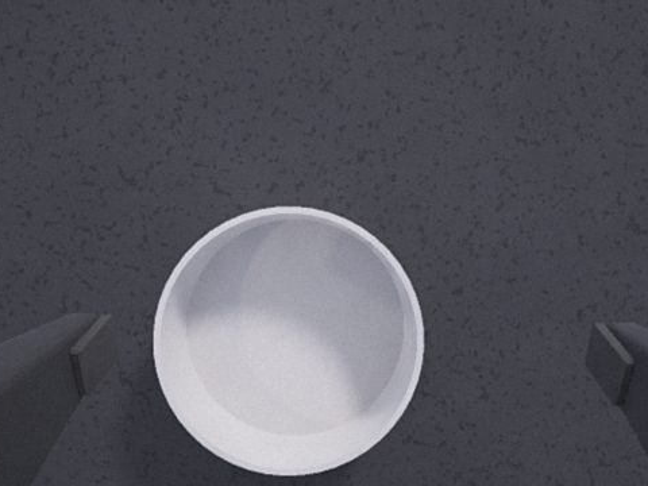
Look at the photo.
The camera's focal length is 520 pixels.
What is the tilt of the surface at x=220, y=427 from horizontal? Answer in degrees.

87

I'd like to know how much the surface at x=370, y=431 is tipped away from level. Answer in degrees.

87

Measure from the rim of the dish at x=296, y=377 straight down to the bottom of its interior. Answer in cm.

2.3

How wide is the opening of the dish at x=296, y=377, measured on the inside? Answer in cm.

7.7

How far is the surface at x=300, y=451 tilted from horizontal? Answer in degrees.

87

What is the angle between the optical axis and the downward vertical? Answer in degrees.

2

